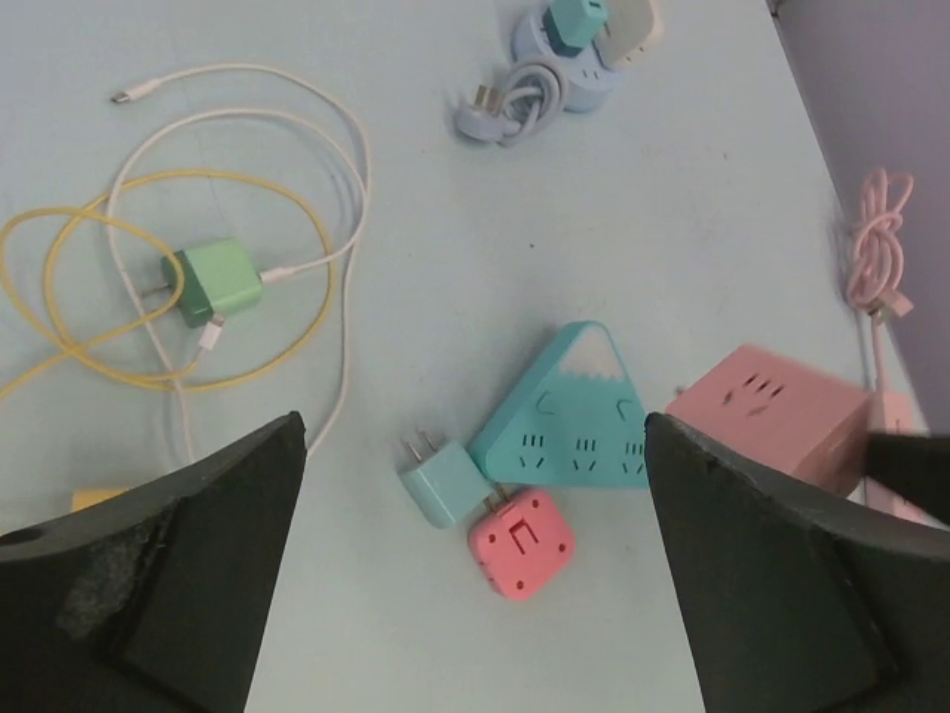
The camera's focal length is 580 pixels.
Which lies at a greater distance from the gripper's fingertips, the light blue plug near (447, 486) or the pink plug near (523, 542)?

pink plug

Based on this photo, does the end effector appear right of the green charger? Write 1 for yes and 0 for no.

1

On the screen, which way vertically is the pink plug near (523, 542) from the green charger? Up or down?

down

